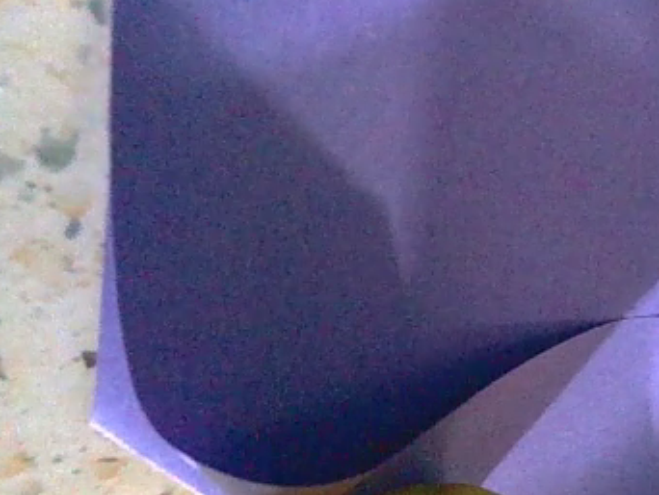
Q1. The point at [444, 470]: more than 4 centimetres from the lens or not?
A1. Yes.

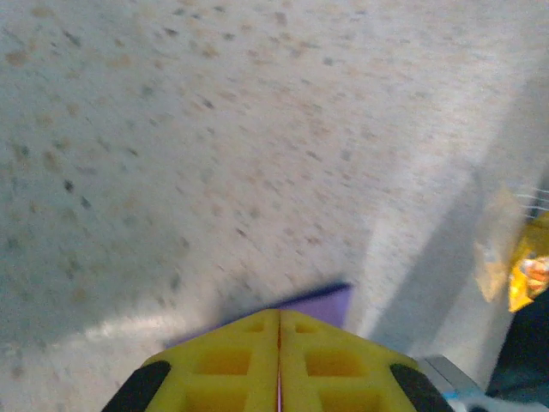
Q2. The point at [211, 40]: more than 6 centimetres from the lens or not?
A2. Yes.

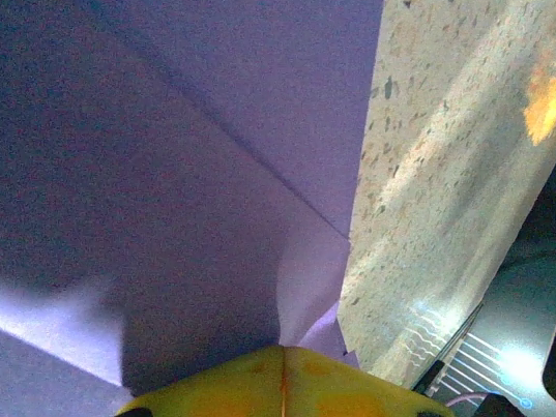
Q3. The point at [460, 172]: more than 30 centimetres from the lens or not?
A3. No.

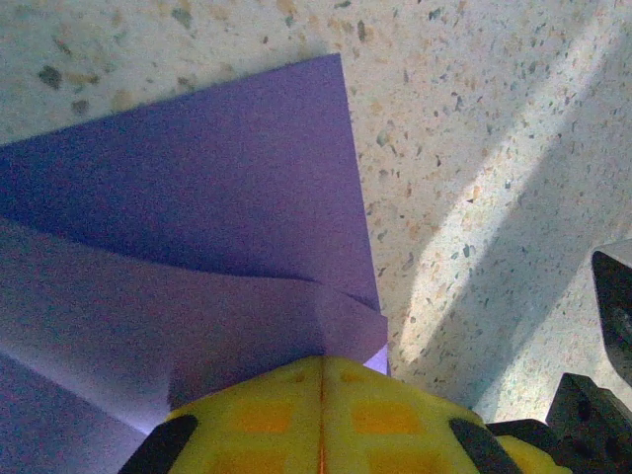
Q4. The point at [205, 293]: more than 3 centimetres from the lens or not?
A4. Yes.

